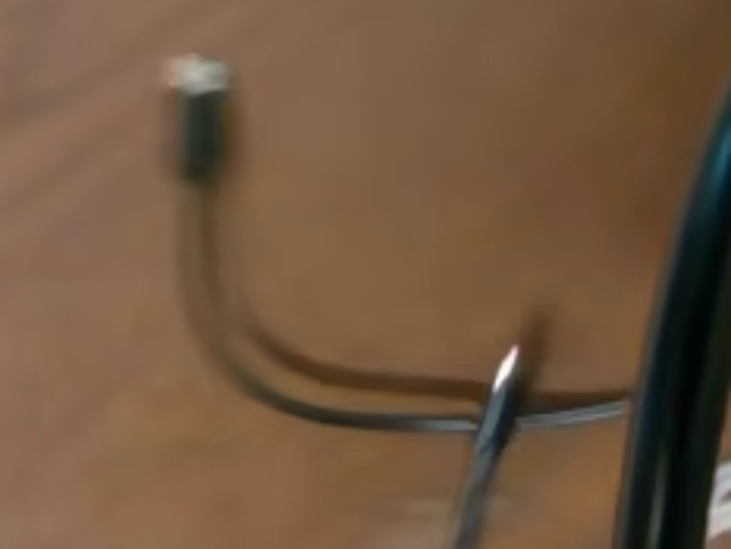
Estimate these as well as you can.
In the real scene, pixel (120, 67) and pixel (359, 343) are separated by 136 millimetres, point to point.
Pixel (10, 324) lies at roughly 362 millimetres from the camera.
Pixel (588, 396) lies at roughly 253 millimetres from the camera.
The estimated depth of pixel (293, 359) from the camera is 302 millimetres.
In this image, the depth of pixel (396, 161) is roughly 299 millimetres.
